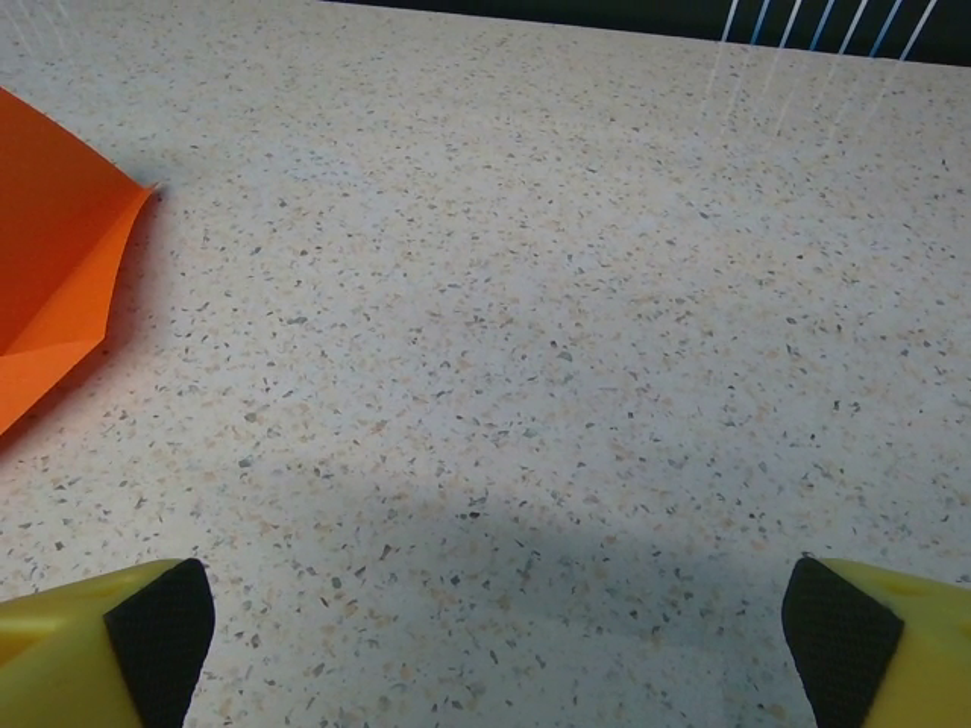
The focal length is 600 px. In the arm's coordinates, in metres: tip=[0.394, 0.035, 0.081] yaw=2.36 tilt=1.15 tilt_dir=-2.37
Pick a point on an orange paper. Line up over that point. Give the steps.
Orange paper: pixel (69, 205)
Where the gripper would land: (488, 690)
Error right in the image: about -0.168 m
Error up in the image: about 0.170 m
Image right, in the arm's axes = (cos(yaw), sin(yaw)) = (cos(2.36), sin(2.36)) = (-0.710, 0.704)
Image up, in the arm's axes = (-sin(yaw), cos(yaw)) = (-0.704, -0.710)
Move = error right * image right + error up * image up = -0.168 * (-0.710, 0.704) + 0.170 * (-0.704, -0.710) = (0.000, -0.239) m
Goal = tip + move = (0.394, 0.035) + (0.000, -0.239) = (0.394, -0.204) m
Distance to move = sqrt(0.000^2 + (-0.239)^2) = 0.239 m
Lined up before the move (within 0.02 m)? 0.239 >= 0.02, so no
